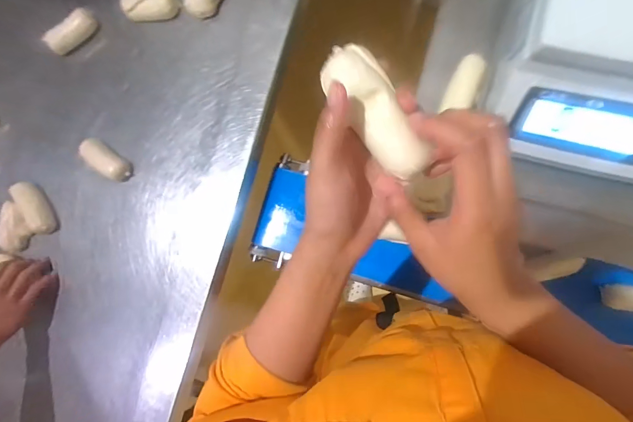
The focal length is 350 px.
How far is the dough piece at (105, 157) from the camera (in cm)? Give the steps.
Opposite edges: (80, 143), (129, 178)
Actual size ≈ 10.5 cm
Size in pixels = √((129 - 80)² + (178 - 143)²) = 60 px
Distance from the camera = focal length · actual size / size in pixels = 350 · 10.5 / 60 = 61.2 cm
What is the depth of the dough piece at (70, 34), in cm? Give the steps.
Opposite edges: (50, 49), (94, 14)
Actual size ≈ 9.6 cm
Size in pixels = √((94 - 50)² + (49 - 14)²) = 56 px
Distance from the camera = focal length · actual size / size in pixels = 350 · 9.6 / 56 = 60.0 cm
